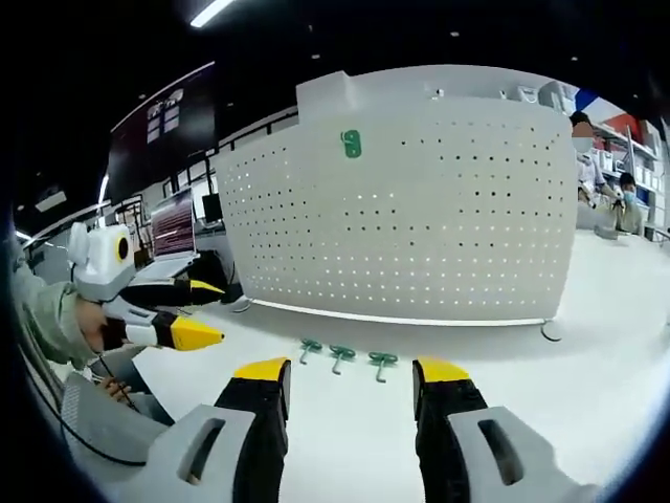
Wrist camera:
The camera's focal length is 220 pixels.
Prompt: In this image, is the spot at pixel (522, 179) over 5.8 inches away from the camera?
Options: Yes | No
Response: Yes

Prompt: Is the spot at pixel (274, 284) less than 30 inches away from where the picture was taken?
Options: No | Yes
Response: Yes

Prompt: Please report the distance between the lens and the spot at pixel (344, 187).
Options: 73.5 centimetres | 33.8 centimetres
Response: 33.8 centimetres

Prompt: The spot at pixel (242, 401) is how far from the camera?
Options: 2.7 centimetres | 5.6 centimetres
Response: 5.6 centimetres

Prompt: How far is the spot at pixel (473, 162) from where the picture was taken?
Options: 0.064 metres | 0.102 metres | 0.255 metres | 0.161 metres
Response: 0.255 metres

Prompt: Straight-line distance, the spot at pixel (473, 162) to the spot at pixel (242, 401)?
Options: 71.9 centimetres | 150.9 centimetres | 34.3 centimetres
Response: 34.3 centimetres

